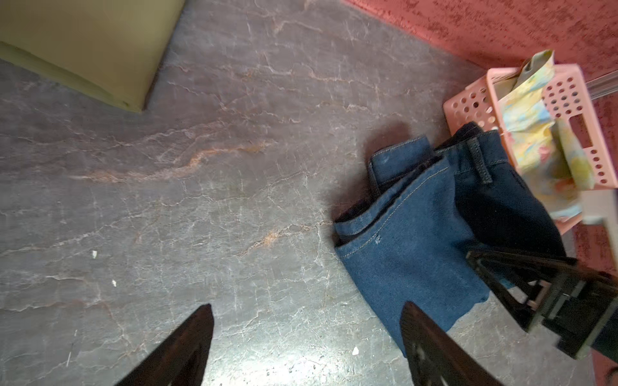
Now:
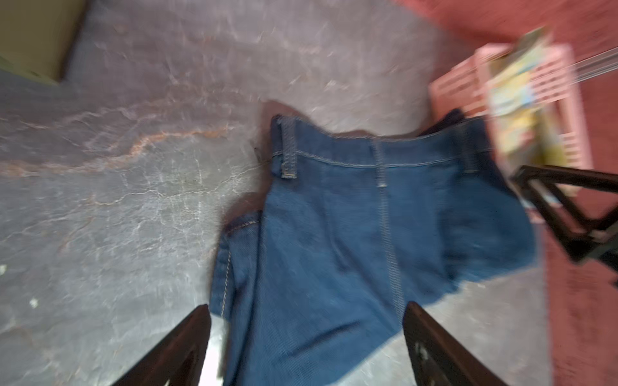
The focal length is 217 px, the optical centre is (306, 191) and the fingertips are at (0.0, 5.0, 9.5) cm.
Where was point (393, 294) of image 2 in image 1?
[419, 300]
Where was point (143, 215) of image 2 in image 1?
[197, 216]
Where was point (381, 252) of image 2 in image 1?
[401, 258]
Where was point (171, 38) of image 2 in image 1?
[222, 74]
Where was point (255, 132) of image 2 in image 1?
[286, 148]
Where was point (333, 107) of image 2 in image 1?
[353, 126]
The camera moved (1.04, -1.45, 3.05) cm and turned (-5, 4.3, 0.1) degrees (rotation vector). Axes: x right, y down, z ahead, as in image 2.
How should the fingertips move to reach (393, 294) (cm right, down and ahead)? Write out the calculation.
Same point in image 1: (419, 300)
Lens distortion: small
Without the rotation = (419, 300) rotated by (5, -4.3, -0.1) degrees = (395, 274)
Disparity in y = 274 − 294 = -20 px
Pixels from centre = 274 − 191 = 83 px
Depth = (focal length × move down − pixels from centre × move ahead) ÷ disparity = (217 × (-1.45) − 83 × 3.05) ÷ (-20) = (-314.65 − 253.15) ÷ (-20) = -567.8 ÷ (-20) = 28.4 cm
Right of the camera ≈ 11.4 cm
Down from the camera ≈ 12.7 cm
Offset = (right, down, depth) − fingertips = (11.4, 12.7, 28.4) − (0.0, 5.0, 9.5) = (11.4, 7.7, 18.9) cm
Would closing now pinch that exact spot? no
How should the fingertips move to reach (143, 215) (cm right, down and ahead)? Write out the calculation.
Same point in image 1: (197, 216)
Lens distortion: small
Without the rotation = (197, 216) rotated by (5, -4.3, -0.1) degrees = (177, 198)
Disparity in x = 177 − 143 = 34 px
Pixels from centre = 177 − 306 = -129 px
Depth = (focal length × move right − pixels from centre × move ahead) ÷ disparity = (217 × 1.04 − (-129) × 3.05) ÷ 34 = (225.68 − (-393.45)) ÷ 34 = 619.13 ÷ 34 = 18.2 cm
Right of the camera = (x − centre x) × depth ÷ focal length = (143 − 306) × 18.2 ÷ 217 = -13.7 cm
Down from the camera = (y − centre y) × depth ÷ focal length = (215 − 191) × 18.2 ÷ 217 = 2.0 cm
Offset = (right, down, depth) − fingertips = (-13.7, 2.0, 18.2) − (0.0, 5.0, 9.5) = (-13.7, -3.0, 8.7) cm
Would closing now pinch that exact spot? no
